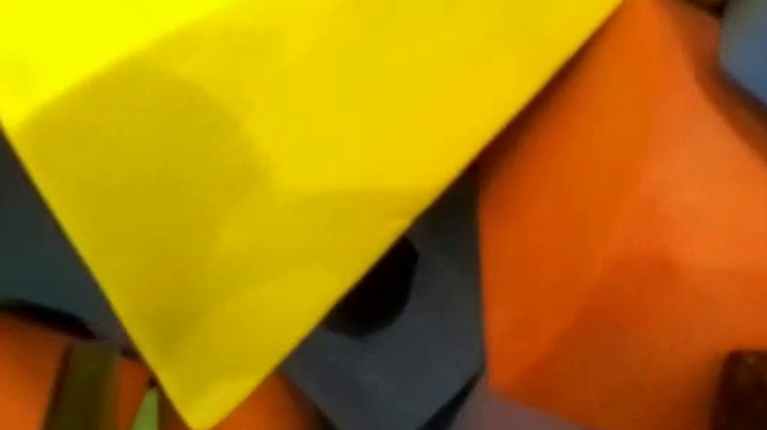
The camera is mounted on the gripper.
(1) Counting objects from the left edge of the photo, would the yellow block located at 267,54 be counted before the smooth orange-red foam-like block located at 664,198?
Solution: yes
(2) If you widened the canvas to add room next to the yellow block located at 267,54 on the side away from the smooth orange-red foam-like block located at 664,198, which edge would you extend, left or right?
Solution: left
